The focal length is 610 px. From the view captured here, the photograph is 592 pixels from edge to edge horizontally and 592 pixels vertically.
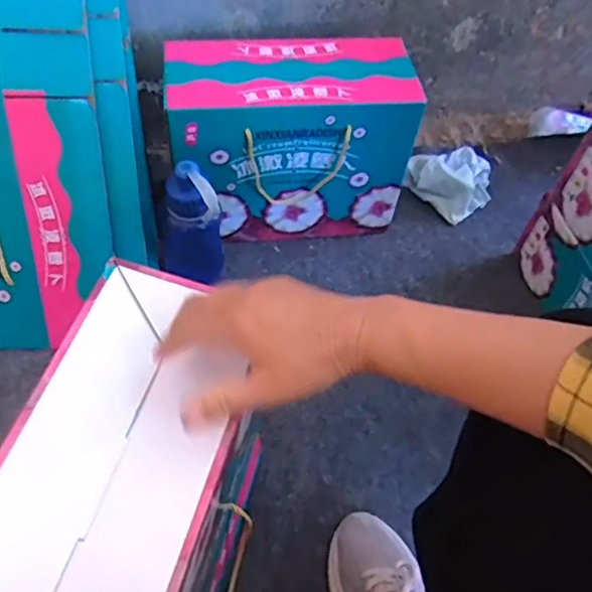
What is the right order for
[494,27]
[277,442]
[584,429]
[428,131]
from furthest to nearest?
1. [428,131]
2. [494,27]
3. [277,442]
4. [584,429]

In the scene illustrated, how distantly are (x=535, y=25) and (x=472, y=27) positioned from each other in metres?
0.118

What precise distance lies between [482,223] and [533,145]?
0.811 ft

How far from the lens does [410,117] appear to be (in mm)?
826

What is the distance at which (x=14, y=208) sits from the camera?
746mm

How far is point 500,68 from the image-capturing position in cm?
112.4

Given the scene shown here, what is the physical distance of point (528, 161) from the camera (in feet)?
3.775

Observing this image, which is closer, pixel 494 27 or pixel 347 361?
pixel 347 361

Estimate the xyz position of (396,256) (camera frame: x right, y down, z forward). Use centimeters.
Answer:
(16.5, -6.6, 100.9)

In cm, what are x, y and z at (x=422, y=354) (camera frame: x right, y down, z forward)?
(7.2, 3.4, 34.9)

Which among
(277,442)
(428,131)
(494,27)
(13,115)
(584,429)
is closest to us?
(584,429)

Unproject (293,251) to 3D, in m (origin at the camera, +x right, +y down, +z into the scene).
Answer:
(-0.004, -0.073, 0.993)

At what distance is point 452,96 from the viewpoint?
3.757ft

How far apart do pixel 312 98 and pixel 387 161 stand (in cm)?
16.4

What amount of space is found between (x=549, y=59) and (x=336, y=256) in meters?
0.570

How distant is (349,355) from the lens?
36.6 centimetres

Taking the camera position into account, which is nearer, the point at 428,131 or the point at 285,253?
the point at 285,253

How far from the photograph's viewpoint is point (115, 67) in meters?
0.714

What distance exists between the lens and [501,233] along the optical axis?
1.042m

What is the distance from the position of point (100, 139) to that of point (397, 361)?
1.717ft

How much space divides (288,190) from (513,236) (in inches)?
15.84

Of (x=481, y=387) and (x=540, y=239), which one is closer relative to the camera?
(x=481, y=387)

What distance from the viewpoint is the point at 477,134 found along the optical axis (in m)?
1.182
